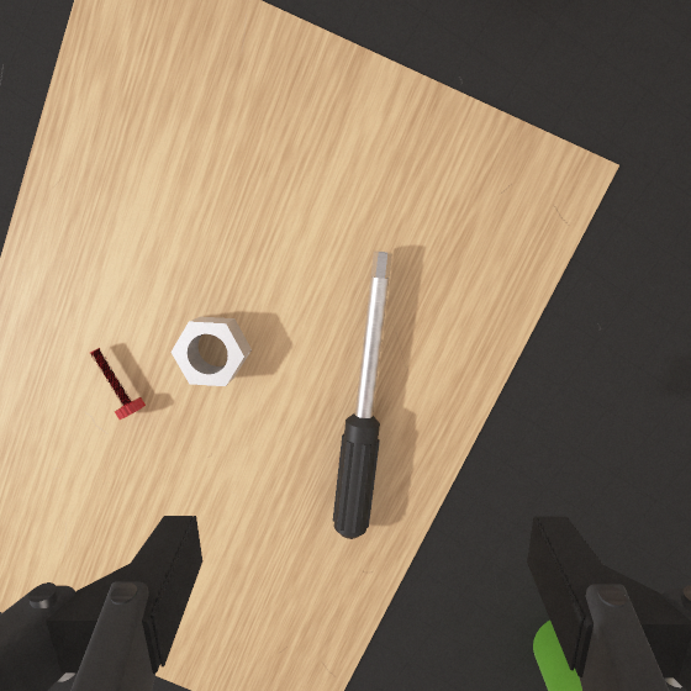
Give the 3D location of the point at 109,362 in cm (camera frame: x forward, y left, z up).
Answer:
(22.7, 10.2, -0.7)

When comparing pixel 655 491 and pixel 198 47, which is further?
pixel 655 491

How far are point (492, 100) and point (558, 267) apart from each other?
0.225 ft

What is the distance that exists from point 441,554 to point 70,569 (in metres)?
0.17

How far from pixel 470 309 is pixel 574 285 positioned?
0.138 ft

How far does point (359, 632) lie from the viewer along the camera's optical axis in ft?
0.81

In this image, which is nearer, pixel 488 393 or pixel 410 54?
pixel 410 54

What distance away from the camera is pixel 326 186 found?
208 mm

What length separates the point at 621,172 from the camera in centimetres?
20.2

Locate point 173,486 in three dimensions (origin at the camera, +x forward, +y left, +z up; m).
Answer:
(0.237, 0.078, -0.064)

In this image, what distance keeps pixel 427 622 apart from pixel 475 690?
4.3 cm

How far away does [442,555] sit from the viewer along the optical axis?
0.782 ft

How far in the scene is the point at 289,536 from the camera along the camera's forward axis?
239 mm

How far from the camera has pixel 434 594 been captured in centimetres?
24.2

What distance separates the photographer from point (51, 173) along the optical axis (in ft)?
0.70

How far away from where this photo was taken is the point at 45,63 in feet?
0.67
